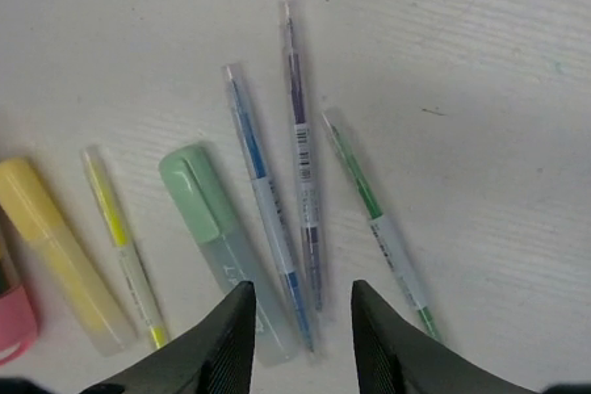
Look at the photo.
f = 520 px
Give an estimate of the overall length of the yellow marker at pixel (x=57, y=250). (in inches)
4.6 inches.
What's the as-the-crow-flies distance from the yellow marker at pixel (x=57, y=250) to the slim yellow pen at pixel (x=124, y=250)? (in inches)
1.4 inches.
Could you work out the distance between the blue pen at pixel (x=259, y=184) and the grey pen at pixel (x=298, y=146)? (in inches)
1.0 inches.
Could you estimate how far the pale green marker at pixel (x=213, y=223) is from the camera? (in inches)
9.9 inches.
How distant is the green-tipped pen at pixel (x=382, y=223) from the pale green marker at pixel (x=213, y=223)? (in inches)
3.2 inches.
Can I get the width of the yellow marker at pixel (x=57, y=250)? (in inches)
0.8 inches.
